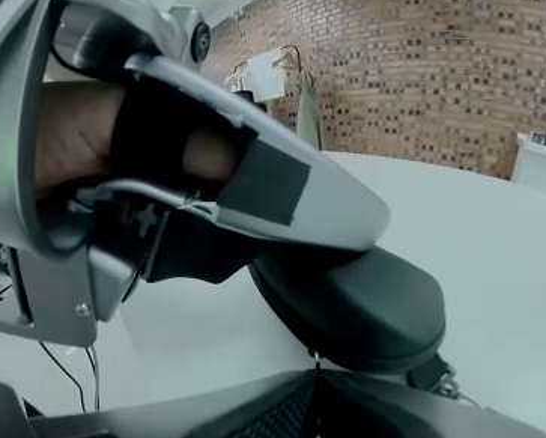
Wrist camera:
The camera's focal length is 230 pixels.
> How far is point <227, 73> from me, looking through this camera, in metres? Just the number.
3.28
> Out of point <378, 112> and point <351, 140>, which one is the farther away?
point <351, 140>
> Depth reading at point <248, 62>, in metres? Just the number.
2.34
> Which sits further from the lens, point <462, 103> or point <274, 104>?
point <274, 104>
